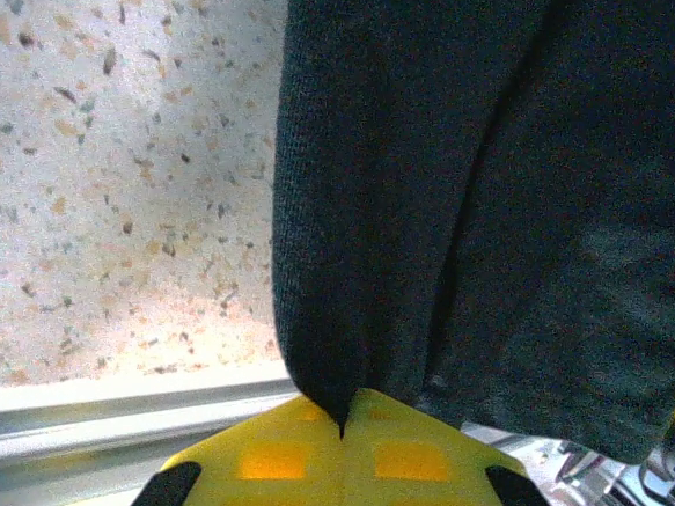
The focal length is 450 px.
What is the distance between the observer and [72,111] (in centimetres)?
8.0

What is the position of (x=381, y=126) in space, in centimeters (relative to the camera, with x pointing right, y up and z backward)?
(1.0, 2.8, -10.1)

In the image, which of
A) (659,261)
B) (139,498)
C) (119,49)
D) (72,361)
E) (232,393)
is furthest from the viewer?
(659,261)

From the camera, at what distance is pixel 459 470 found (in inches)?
2.46

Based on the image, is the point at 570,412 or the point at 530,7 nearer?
the point at 530,7

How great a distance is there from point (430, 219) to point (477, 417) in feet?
0.313

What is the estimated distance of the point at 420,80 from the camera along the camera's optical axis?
105 mm

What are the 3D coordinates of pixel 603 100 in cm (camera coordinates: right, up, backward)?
(8.4, 4.8, -14.1)

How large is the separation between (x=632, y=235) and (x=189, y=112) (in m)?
0.161

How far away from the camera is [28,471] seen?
0.368 feet

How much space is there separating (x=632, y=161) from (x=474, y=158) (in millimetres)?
70

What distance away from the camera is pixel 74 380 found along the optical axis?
10.5 centimetres

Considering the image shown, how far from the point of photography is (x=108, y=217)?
9.2 cm

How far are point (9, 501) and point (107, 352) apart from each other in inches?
1.99

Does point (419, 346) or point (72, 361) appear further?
point (419, 346)

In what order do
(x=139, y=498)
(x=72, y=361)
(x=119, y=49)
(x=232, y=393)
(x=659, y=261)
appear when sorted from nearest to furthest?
(x=139, y=498), (x=119, y=49), (x=72, y=361), (x=232, y=393), (x=659, y=261)

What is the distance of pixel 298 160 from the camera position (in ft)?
0.277

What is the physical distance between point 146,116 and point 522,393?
0.167 metres

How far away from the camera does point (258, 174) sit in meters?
0.107

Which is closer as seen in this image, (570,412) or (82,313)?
(82,313)

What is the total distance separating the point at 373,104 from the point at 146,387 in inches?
3.59

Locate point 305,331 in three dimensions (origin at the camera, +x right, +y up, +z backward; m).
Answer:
(-0.007, -0.016, -0.091)

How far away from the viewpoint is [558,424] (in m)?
0.185
